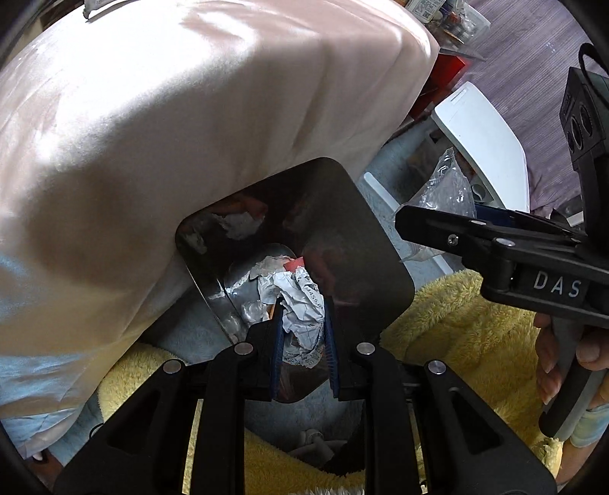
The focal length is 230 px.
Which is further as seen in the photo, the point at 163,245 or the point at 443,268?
the point at 443,268

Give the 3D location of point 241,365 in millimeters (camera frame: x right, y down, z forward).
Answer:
(-21, 40, 69)

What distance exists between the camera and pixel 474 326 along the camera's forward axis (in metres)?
0.201

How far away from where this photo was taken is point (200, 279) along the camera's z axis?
183 mm

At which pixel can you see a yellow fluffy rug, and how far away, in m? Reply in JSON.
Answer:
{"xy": [475, 334], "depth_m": 0.190}

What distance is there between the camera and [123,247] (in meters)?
0.107

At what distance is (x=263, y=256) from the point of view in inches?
16.26

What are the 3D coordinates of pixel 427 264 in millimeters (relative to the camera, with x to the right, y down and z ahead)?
(319, 50, 551)

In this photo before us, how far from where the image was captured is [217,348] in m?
0.367

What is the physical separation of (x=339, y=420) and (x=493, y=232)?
0.485 metres

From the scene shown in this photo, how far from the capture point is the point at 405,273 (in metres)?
0.246

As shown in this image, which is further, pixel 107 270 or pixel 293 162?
pixel 293 162

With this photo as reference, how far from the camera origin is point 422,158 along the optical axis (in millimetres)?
571

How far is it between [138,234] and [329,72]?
0.484 feet

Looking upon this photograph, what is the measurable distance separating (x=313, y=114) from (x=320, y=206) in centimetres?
16.4

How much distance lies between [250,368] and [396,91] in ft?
0.806

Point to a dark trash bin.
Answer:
(365, 232)

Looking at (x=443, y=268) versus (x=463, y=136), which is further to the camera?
(x=443, y=268)

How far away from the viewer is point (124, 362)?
21.6 cm
